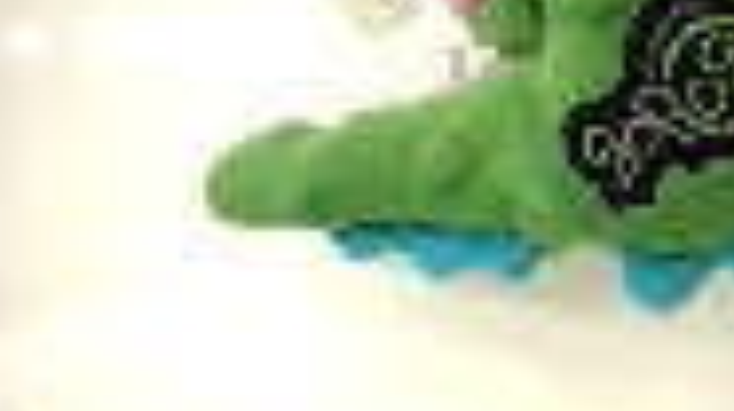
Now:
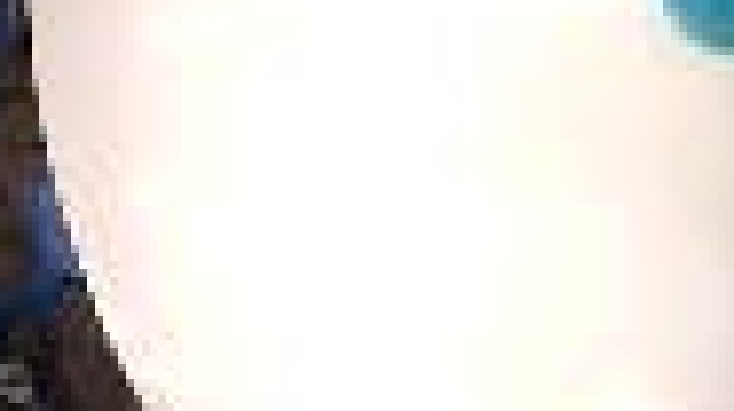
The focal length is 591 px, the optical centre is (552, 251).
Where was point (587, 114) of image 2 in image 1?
[65, 152]
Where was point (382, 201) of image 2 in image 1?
[22, 182]
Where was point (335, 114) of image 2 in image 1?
[13, 149]
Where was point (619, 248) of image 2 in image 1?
[69, 193]
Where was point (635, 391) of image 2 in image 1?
[71, 238]
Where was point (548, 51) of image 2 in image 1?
[60, 132]
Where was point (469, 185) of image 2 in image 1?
[42, 175]
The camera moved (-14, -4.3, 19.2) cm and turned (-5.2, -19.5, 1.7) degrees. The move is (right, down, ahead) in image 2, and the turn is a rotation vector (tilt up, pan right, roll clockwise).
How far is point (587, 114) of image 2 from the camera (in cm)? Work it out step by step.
In image 1: (65, 152)
Lens distortion: too large to triangulate
Depth by eye ~ 7.9 cm
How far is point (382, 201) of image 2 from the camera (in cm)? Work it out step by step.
In image 1: (22, 182)
Lens distortion: too large to triangulate
Depth by eye ~ 10.5 cm
